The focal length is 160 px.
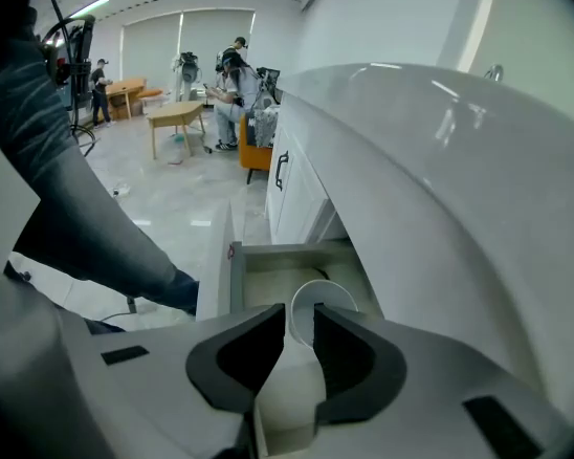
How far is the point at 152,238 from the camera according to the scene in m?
0.81

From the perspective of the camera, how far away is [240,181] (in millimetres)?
1269

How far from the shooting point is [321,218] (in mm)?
239

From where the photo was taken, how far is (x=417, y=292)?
0.08 m

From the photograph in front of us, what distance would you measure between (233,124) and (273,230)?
1504mm

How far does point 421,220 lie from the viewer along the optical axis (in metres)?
0.08

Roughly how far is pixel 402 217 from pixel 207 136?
240.8 cm

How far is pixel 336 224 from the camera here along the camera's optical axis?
239 millimetres

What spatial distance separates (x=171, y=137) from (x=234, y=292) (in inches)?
99.29

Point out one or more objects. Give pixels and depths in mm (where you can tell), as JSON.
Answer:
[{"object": "open drawer", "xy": [276, 260], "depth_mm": 230}, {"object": "white cup", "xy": [327, 298]}]

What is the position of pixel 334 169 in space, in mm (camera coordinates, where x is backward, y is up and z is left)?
(-187, 77, -60)

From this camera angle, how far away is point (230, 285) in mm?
167

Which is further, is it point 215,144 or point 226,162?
point 215,144

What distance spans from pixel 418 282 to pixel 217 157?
179.1 cm

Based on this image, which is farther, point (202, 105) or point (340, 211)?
point (202, 105)

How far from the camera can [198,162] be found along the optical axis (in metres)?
1.38

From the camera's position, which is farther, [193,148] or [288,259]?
[193,148]

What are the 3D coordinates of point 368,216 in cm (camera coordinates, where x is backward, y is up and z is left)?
(-13.1, 1.2, -7.3)
